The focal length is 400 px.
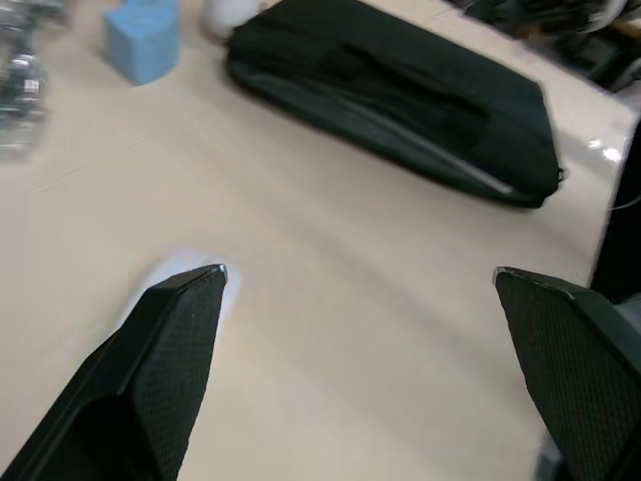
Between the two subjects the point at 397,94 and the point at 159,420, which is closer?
the point at 159,420

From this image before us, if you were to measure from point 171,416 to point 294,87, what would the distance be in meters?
0.370

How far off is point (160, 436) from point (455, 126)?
0.402 metres

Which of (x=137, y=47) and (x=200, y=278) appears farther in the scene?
(x=137, y=47)

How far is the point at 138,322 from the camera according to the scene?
6.7 centimetres

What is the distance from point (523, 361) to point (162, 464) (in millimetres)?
74

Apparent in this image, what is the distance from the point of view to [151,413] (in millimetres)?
61

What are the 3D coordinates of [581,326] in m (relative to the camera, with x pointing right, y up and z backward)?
(0.046, -0.016, -0.069)

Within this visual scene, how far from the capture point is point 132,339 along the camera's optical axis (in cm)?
6.3

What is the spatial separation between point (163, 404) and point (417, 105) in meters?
0.397

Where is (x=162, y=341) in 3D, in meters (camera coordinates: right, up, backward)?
(-0.026, -0.017, -0.065)

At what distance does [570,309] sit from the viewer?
72mm

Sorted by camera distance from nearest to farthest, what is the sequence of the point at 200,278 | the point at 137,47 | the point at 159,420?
1. the point at 159,420
2. the point at 200,278
3. the point at 137,47

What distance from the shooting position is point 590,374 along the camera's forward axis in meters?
0.065

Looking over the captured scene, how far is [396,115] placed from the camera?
39.0 centimetres

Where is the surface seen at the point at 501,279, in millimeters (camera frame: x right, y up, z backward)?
(46, -11, -100)

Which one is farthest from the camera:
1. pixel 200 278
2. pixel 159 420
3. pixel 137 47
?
pixel 137 47

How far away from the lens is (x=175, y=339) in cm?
7.0

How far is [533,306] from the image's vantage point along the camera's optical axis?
0.084 m

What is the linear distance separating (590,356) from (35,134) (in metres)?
0.369

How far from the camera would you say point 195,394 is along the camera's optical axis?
0.256 ft

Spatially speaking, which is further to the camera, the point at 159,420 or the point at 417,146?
the point at 417,146
